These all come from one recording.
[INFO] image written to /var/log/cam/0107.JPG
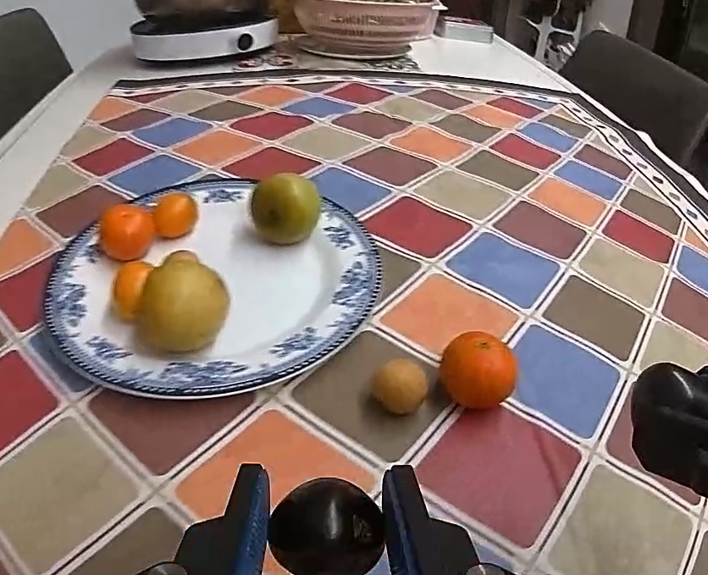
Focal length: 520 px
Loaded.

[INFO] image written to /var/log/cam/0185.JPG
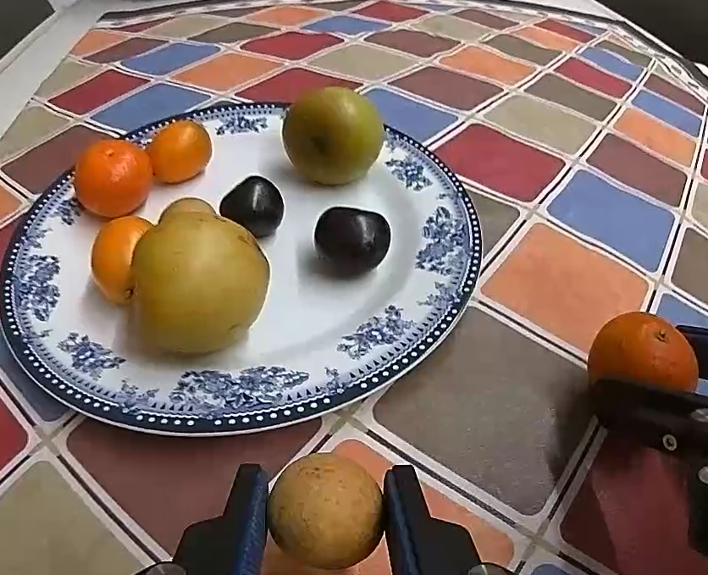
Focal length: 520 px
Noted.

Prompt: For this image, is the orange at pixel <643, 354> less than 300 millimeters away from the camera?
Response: Yes

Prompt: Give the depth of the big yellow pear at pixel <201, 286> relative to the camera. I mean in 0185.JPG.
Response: 158 millimeters

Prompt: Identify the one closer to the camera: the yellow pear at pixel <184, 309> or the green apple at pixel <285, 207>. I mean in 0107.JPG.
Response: The yellow pear

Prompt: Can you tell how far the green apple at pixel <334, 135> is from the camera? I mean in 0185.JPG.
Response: 232 millimeters

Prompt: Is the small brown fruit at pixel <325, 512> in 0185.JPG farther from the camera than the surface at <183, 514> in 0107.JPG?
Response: No

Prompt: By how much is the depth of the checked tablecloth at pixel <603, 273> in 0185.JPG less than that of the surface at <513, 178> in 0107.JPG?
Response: 250 millimeters

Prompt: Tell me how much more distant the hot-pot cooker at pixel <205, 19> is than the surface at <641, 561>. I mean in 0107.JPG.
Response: 515 millimeters

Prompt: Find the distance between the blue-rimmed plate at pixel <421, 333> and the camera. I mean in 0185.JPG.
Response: 181 millimeters

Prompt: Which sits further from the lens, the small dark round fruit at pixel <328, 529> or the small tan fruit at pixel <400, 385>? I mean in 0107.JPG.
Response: The small tan fruit

